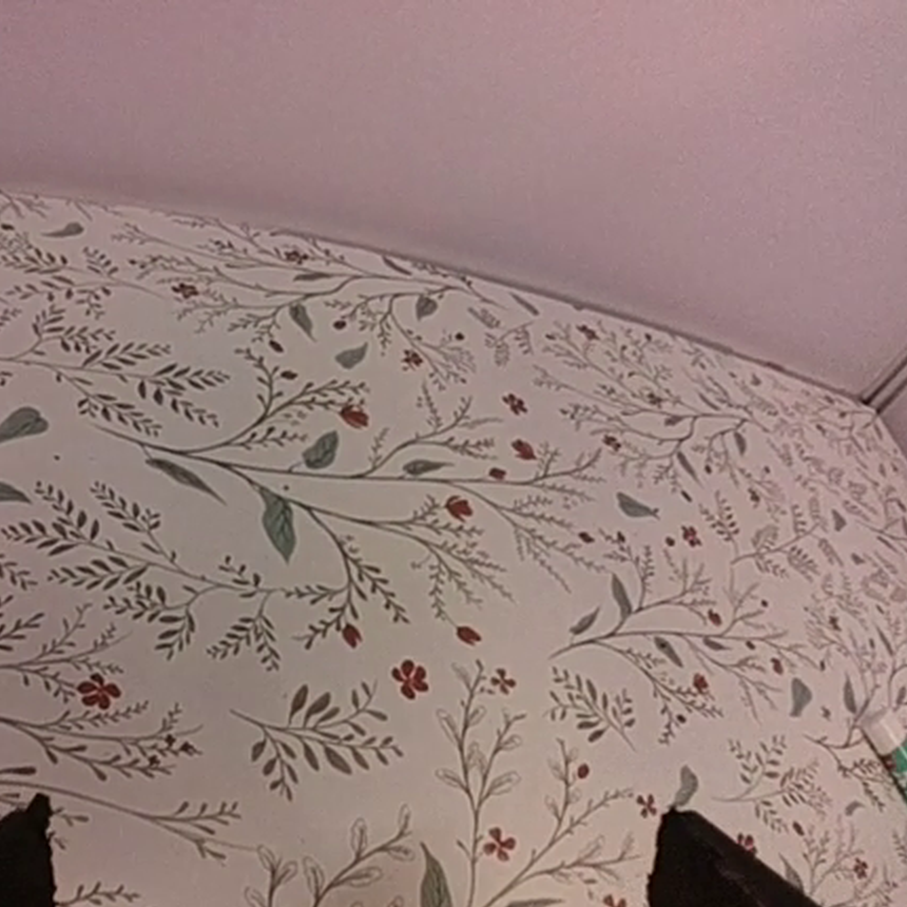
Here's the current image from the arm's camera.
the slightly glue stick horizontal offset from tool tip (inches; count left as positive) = -13.8
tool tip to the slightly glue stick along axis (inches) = 7.1
